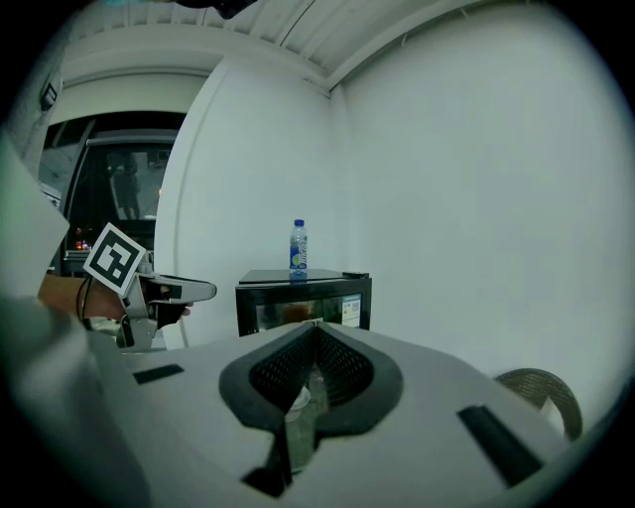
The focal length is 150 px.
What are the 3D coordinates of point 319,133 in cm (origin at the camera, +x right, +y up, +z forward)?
(0.9, 89.6, 97.3)

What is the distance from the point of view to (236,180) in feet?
2.181

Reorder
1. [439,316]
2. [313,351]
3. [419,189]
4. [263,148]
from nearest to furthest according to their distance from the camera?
[313,351]
[439,316]
[419,189]
[263,148]

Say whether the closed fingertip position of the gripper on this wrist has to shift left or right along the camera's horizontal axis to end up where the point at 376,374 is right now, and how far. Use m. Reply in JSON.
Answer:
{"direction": "right", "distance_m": 0.031}

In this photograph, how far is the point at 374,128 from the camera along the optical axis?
78.8 centimetres

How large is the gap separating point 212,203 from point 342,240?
762 millimetres

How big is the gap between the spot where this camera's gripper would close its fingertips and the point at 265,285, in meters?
0.265

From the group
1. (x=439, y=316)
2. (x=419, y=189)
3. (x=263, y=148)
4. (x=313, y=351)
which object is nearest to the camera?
(x=313, y=351)

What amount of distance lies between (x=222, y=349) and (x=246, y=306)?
0.901 feet

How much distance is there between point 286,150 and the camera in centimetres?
82.1

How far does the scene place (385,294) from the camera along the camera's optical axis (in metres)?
0.765

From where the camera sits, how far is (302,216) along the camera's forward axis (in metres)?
0.868

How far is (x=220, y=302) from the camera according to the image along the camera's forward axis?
60.8 centimetres

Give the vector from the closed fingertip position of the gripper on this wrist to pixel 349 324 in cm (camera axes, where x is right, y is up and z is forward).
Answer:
(9.9, -16.8, 30.9)

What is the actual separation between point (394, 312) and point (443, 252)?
0.390 m

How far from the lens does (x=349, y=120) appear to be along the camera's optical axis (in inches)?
36.79

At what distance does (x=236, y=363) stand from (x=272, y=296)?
0.961ft

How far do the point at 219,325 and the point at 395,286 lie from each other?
0.897 metres

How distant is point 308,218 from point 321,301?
0.607 m

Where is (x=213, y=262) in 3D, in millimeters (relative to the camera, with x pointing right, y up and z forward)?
(-479, -53, 603)

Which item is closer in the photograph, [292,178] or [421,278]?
[421,278]

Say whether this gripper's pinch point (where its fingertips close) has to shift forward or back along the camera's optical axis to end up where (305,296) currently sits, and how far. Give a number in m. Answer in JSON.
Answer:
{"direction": "forward", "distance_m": 0.260}

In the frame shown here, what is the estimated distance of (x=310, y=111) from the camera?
0.931m

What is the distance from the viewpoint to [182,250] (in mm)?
527

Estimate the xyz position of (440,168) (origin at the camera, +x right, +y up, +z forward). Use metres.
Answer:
(0.563, 0.385, 0.531)

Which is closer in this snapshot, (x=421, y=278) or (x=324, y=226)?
(x=421, y=278)

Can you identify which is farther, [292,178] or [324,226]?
[324,226]
